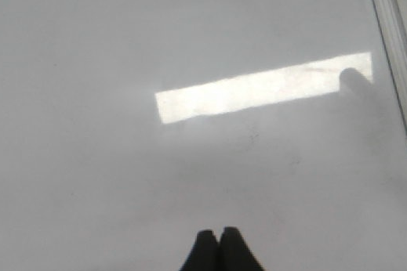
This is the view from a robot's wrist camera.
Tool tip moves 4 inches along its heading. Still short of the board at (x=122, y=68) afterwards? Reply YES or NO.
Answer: YES
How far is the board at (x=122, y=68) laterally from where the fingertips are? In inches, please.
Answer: 2.3 left
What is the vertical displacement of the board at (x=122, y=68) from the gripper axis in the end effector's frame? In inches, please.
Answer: 1.5 up
